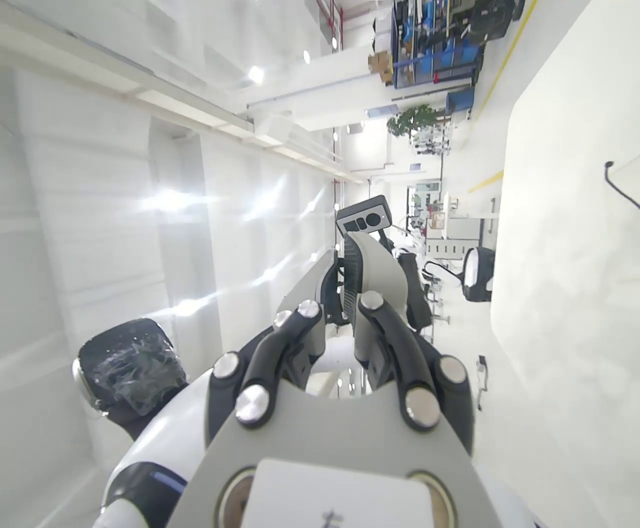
1. Checking: how far is the surface at <534, 219> from my camera right now?
[1] 0.6 feet
[2] 1.3 feet
[2]
2. Checking: how far is the surface at <362, 72> from my camera right now?
[1] 4.0 feet
[2] 6.1 feet
[3] 14.5 feet
[4] 9.4 feet
[3]
3. Checking: how far is the surface at <254, 231> from my camera right now?
[1] 38.7 feet
[2] 27.0 feet
[3] 18.8 feet
[3]
4. Checking: how far is the surface at <154, 324> from my camera right now?
[1] 2.0 feet
[2] 3.7 feet
[1]
